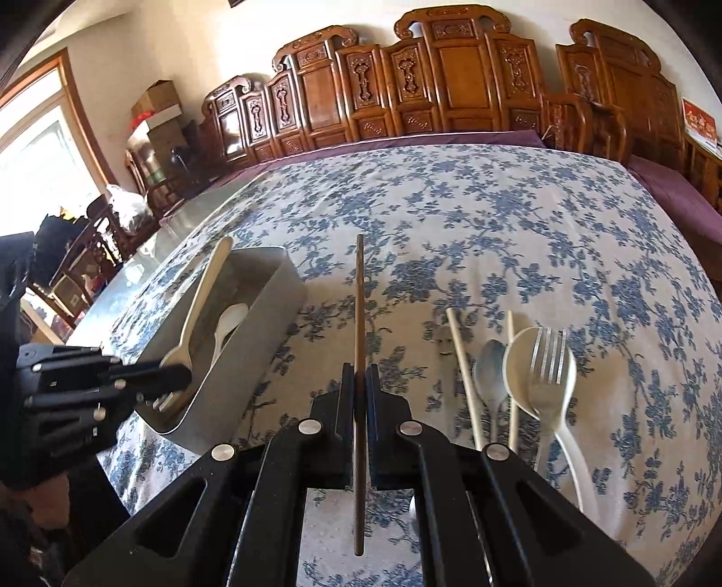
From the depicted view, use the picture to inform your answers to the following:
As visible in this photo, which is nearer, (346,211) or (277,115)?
(346,211)

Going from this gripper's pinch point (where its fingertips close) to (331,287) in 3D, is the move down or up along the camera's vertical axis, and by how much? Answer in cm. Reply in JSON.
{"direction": "up", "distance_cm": 5.5}

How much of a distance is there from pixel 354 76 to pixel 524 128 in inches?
32.02

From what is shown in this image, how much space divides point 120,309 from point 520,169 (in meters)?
0.858

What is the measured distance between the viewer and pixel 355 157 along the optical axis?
606 mm

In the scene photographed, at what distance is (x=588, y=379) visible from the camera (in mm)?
148

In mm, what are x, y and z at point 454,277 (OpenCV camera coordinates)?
(91, -26, 255)

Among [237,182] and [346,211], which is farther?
[237,182]

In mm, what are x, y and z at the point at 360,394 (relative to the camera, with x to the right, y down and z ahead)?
(0, 37, 110)

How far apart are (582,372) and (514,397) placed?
0.069 metres

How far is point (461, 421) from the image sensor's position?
16.4 centimetres

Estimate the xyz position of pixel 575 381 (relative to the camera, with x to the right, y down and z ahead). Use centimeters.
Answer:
(14.5, 5.1, 14.0)

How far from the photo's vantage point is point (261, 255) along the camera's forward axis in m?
0.293

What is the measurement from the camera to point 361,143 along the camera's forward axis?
44.33 inches

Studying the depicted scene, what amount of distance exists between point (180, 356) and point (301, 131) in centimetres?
150.5

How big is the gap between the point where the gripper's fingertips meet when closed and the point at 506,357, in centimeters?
10.2

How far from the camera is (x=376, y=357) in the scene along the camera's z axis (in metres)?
0.218

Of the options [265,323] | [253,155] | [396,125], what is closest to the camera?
[265,323]

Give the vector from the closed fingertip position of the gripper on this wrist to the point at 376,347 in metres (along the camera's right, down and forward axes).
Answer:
(0.012, -0.002, 0.095)

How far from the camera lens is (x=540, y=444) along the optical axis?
0.442 feet

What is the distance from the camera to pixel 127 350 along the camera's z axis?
0.319 metres

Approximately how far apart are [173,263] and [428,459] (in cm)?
61.2

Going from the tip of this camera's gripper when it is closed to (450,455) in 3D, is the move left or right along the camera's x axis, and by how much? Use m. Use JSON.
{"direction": "right", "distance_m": 0.024}

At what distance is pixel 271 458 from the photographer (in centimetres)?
6.4

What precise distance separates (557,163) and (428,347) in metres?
0.481

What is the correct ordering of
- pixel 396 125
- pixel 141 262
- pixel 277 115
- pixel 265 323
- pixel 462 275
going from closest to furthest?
pixel 265 323 → pixel 462 275 → pixel 141 262 → pixel 396 125 → pixel 277 115

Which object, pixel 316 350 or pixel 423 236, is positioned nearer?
pixel 316 350
